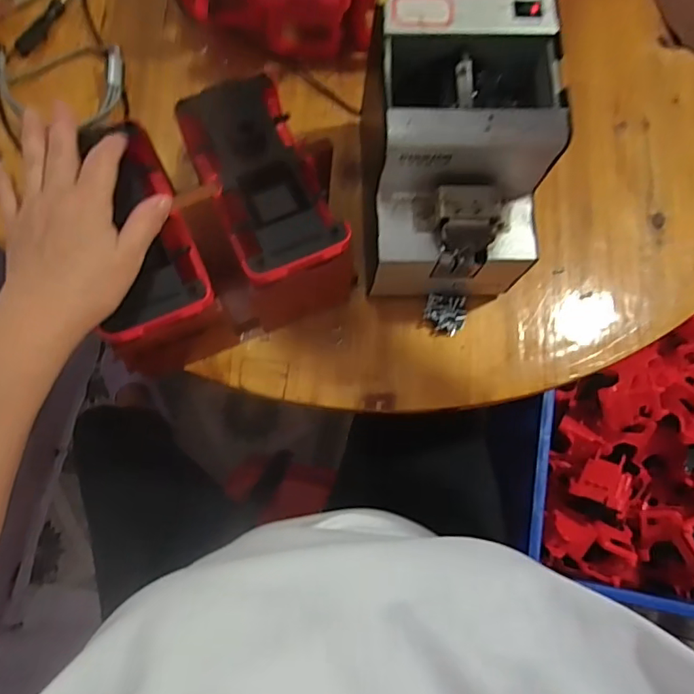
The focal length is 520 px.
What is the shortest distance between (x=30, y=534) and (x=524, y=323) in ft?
3.80

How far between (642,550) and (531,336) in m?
0.61

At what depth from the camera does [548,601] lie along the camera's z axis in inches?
8.62

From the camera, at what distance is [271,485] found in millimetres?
645

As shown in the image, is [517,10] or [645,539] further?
[645,539]

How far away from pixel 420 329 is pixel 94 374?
0.96m

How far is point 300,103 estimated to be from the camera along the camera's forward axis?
52.1 cm

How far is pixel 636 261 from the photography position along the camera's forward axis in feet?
1.67

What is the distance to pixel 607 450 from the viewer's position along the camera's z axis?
859 mm

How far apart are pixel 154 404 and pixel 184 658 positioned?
1.06 meters

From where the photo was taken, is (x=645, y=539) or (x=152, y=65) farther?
(x=645, y=539)

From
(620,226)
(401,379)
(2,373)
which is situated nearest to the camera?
(2,373)

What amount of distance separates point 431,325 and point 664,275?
23.3cm

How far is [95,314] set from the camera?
12.53 inches

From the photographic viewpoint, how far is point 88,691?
19.4 centimetres

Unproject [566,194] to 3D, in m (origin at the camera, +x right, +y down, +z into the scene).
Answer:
(0.209, -0.145, 0.515)

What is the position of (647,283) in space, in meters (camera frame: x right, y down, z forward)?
(0.284, -0.059, 0.507)

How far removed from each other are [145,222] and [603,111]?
46.0 centimetres

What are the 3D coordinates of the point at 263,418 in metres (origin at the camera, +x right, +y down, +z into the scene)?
(-0.196, 0.168, 1.201)

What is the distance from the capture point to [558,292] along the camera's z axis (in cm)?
49.3

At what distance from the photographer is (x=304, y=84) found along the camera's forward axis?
526mm

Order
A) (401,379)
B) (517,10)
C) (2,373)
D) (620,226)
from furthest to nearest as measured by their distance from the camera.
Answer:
(620,226) > (401,379) > (517,10) > (2,373)

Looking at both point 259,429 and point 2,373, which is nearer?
point 2,373
